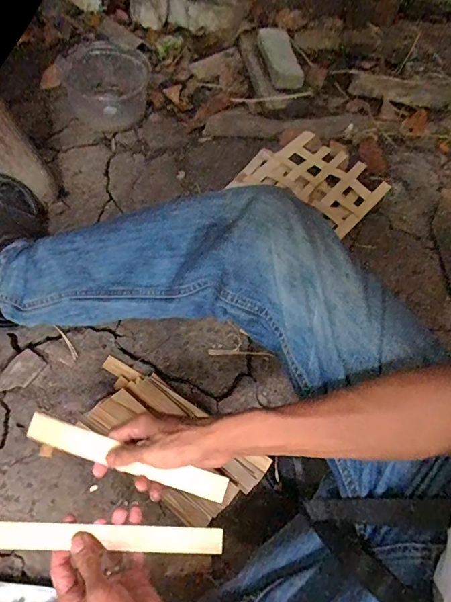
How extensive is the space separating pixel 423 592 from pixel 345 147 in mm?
839

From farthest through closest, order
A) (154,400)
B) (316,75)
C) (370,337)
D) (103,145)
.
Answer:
(316,75), (103,145), (154,400), (370,337)

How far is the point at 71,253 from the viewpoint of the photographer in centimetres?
55.8

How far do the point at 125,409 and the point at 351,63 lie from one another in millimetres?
934

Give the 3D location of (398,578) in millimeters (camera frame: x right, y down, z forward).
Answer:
(145, 232, 356)

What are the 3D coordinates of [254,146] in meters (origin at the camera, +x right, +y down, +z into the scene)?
(0.061, -0.329, 0.907)

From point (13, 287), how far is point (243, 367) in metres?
0.369

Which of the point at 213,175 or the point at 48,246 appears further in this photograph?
the point at 213,175

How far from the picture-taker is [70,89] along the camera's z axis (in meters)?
0.888

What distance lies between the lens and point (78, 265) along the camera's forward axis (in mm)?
562

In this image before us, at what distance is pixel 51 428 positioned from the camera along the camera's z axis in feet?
1.523

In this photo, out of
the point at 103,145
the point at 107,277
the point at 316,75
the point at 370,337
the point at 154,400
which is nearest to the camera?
the point at 370,337

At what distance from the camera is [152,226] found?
49.7cm

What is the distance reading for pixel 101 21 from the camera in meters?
1.023

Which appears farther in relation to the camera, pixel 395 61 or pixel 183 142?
pixel 395 61

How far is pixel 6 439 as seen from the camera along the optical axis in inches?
25.03

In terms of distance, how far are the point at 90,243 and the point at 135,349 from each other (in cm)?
23.0

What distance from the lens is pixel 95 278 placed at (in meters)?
0.564

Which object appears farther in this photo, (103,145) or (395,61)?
(395,61)

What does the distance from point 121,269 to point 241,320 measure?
183mm

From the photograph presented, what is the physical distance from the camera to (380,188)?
88.6cm

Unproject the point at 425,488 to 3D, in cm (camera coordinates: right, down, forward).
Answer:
(18.5, 17.4, 39.3)

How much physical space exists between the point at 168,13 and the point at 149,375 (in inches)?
34.09
